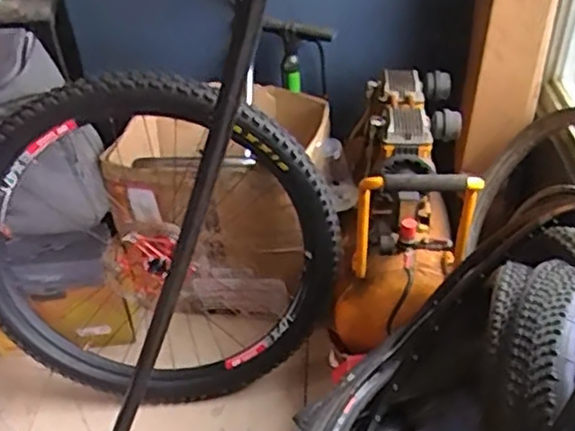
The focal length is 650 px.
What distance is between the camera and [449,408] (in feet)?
3.615

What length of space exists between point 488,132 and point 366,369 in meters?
0.664

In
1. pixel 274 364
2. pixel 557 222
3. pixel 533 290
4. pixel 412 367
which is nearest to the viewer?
pixel 533 290

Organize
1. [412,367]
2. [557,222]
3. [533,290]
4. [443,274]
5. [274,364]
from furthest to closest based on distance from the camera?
[274,364] > [443,274] > [412,367] > [557,222] > [533,290]

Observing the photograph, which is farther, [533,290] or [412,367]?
[412,367]

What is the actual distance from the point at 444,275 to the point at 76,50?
1059 mm

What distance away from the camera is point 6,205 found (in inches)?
52.79

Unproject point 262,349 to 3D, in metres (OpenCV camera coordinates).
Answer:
(-0.055, 0.308, 1.491)

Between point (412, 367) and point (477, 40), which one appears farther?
point (477, 40)

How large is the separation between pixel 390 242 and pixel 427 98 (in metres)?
0.368

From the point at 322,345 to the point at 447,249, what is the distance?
0.408 m

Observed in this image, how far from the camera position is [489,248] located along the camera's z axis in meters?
1.240

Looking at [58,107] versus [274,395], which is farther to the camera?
[274,395]

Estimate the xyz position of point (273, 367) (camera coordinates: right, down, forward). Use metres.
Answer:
(-0.031, 0.351, 1.498)

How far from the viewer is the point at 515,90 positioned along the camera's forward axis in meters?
1.432

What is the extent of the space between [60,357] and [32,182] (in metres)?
0.385

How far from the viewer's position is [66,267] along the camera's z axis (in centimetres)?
146.3

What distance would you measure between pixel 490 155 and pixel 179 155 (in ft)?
2.400

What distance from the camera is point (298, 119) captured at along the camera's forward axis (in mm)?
1595

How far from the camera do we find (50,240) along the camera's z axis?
144.7 cm

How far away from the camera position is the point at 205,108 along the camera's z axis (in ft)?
4.022

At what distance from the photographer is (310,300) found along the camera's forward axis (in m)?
1.432

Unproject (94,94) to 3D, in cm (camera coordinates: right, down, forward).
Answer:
(-33.4, -21.0, 122.9)
